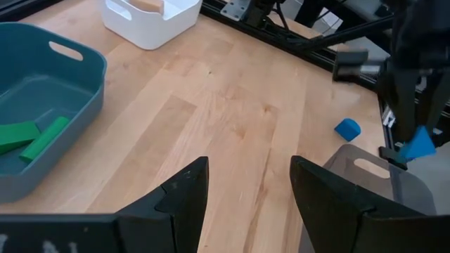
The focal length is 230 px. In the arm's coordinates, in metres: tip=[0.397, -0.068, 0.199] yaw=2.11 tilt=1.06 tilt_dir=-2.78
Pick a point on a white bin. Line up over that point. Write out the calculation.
White bin: at (149, 28)
Spot straight below the gripper: (183, 251)
Gap right in the picture: about -0.109 m
Gap up in the picture: about 0.328 m
Picture right, in the arm's axes = (cos(yaw), sin(yaw)) = (cos(2.11), sin(2.11)) = (-0.513, 0.858)
Picture up, in the arm's axes = (-sin(yaw), cos(yaw)) = (-0.858, -0.513)
Move = gap right * picture right + gap up * picture up = -0.109 * (-0.513, 0.858) + 0.328 * (-0.858, -0.513) = (-0.226, -0.262) m
Target = tip + move = (0.397, -0.068) + (-0.226, -0.262) = (0.171, -0.330) m
Length of the move = sqrt((-0.226)^2 + (-0.262)^2) = 0.346 m
Lined up before the move (within 0.02 m)? 0.346 >= 0.02, so no
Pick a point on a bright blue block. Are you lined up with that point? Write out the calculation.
Bright blue block: at (419, 148)
Spot straight below the gripper: (183, 251)
Gap right in the picture: about 0.214 m
Gap up in the picture: about 0.078 m
Picture right, in the arm's axes = (cos(yaw), sin(yaw)) = (cos(2.11), sin(2.11)) = (-0.513, 0.858)
Picture up, in the arm's axes = (-sin(yaw), cos(yaw)) = (-0.858, -0.513)
Move = gap right * picture right + gap up * picture up = 0.214 * (-0.513, 0.858) + 0.078 * (-0.858, -0.513) = (-0.177, 0.144) m
Target = tip + move = (0.397, -0.068) + (-0.177, 0.144) = (0.220, 0.076) m
Length of the move = sqrt((-0.177)^2 + 0.144^2) = 0.228 m
Lined up (within 0.02 m)? 0.228 >= 0.02, so no
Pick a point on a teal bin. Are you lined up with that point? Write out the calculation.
Teal bin: at (52, 83)
Spot straight below the gripper: (183, 251)
Gap right in the picture: about -0.220 m
Gap up in the picture: about 0.206 m
Picture right, in the arm's axes = (cos(yaw), sin(yaw)) = (cos(2.11), sin(2.11)) = (-0.513, 0.858)
Picture up, in the arm's axes = (-sin(yaw), cos(yaw)) = (-0.858, -0.513)
Move = gap right * picture right + gap up * picture up = -0.220 * (-0.513, 0.858) + 0.206 * (-0.858, -0.513) = (-0.064, -0.294) m
Target = tip + move = (0.397, -0.068) + (-0.064, -0.294) = (0.333, -0.362) m
Length of the move = sqrt((-0.064)^2 + (-0.294)^2) = 0.301 m
Lined up (within 0.02 m)? 0.301 >= 0.02, so no
